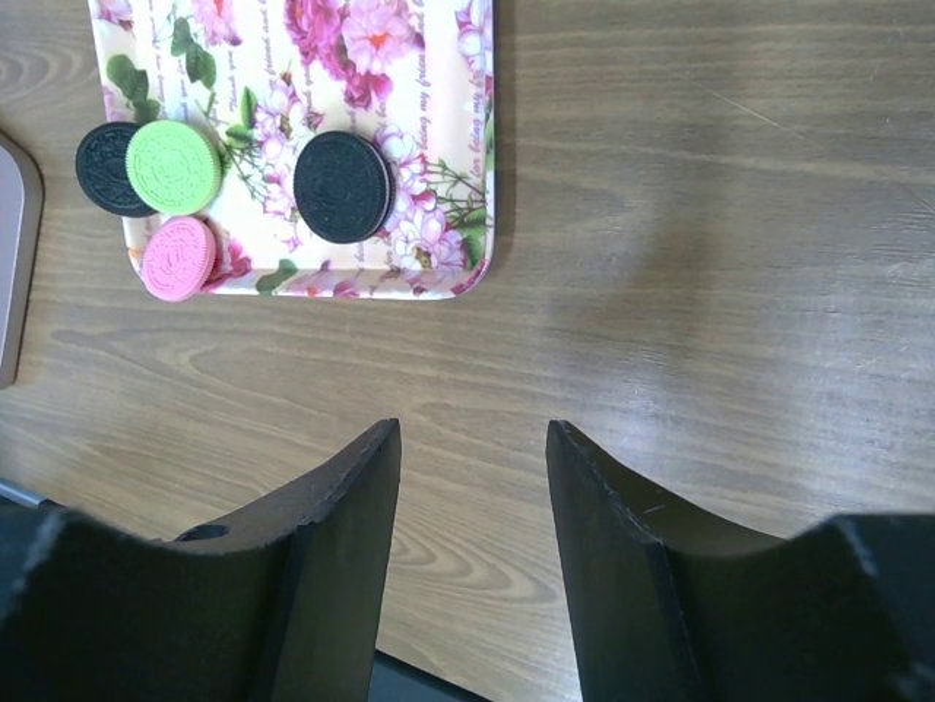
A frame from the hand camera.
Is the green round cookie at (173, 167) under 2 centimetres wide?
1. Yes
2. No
2

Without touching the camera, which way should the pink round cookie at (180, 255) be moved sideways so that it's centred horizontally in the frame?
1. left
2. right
2

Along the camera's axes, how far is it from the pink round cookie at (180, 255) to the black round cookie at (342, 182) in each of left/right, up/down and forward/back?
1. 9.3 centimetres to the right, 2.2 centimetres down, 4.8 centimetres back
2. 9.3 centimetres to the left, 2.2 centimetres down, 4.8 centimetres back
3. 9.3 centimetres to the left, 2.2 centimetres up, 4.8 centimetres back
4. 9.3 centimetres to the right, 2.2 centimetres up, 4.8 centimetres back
4

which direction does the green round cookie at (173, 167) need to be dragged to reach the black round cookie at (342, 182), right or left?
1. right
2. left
1

